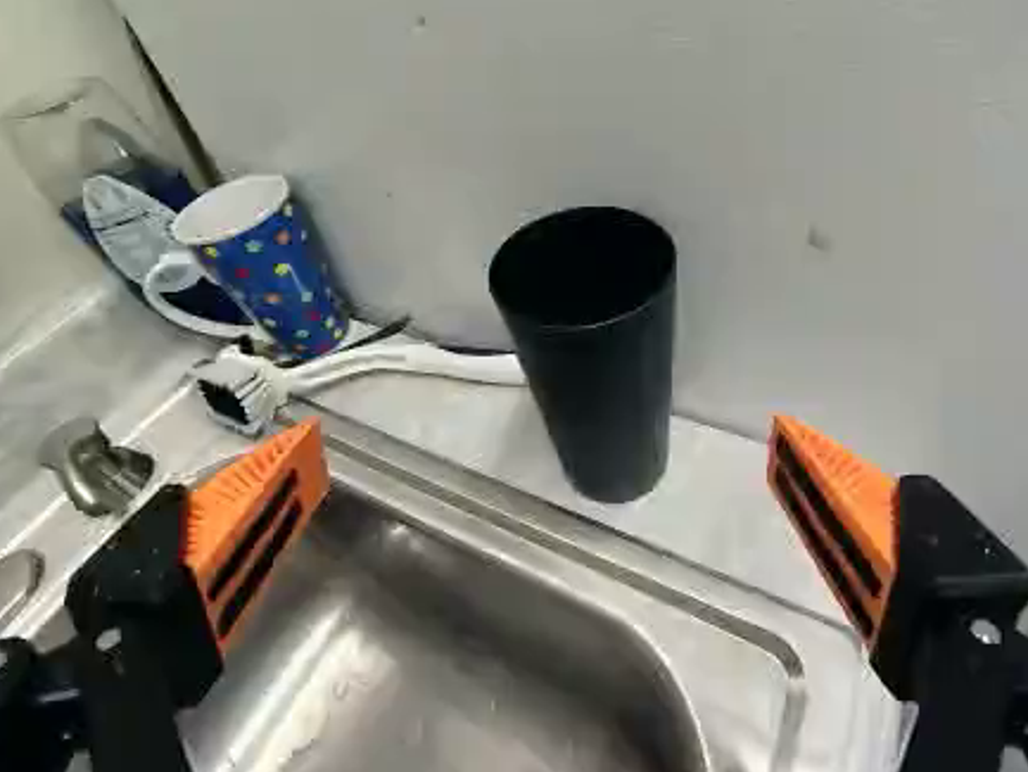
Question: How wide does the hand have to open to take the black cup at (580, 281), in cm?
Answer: about 7.2 cm

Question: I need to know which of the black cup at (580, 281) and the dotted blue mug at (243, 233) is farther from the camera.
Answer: the dotted blue mug

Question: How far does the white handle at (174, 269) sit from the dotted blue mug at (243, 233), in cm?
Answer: about 8.4 cm

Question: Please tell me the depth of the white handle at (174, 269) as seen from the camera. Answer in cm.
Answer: about 43.3 cm

